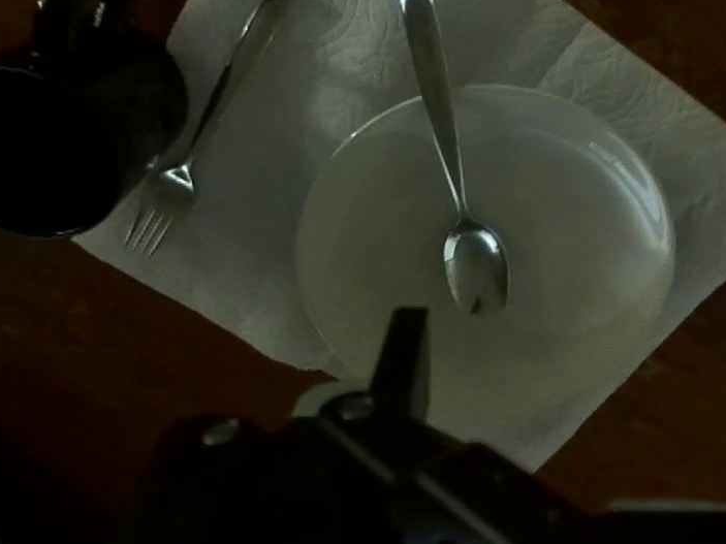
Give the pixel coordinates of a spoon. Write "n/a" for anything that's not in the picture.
(446, 140)
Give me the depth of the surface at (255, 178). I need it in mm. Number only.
451
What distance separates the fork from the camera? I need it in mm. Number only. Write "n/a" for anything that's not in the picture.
423
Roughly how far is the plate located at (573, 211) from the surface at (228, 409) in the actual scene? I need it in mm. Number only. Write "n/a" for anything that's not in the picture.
276
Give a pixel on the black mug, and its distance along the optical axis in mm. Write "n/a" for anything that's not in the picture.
(100, 107), 341 mm
